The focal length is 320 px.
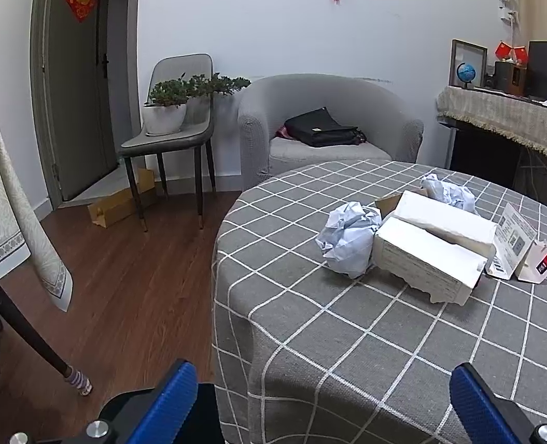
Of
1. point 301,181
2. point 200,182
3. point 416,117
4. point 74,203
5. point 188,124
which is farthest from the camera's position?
point 74,203

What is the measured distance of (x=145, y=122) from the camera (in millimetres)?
1412

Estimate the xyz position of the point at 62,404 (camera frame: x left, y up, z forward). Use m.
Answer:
(0.613, -0.458, 0.633)

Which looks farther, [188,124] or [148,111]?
[188,124]

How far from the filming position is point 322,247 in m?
0.213

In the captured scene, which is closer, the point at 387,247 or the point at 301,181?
the point at 387,247

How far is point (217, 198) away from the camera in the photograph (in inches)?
71.47

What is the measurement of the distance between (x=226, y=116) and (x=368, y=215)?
5.455ft

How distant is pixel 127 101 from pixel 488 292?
10.264 feet

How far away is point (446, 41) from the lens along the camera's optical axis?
1.448m

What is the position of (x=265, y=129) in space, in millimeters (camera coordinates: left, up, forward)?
(35, 340, 1134)

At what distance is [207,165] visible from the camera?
183.3 centimetres

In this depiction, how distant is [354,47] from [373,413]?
180.3 cm

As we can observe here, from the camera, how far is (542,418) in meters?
0.098

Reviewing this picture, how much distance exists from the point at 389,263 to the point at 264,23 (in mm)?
1720

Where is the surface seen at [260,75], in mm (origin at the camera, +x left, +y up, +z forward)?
(94, 809, 1632)

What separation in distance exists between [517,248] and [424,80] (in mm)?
1736

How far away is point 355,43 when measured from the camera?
152.4 cm

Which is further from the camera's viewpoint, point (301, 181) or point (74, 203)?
point (74, 203)

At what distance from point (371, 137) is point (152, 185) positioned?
123.0 centimetres

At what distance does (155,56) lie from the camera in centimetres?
158.2

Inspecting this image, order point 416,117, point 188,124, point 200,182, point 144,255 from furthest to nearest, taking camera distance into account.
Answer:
point 188,124 → point 200,182 → point 144,255 → point 416,117

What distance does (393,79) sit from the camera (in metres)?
1.595
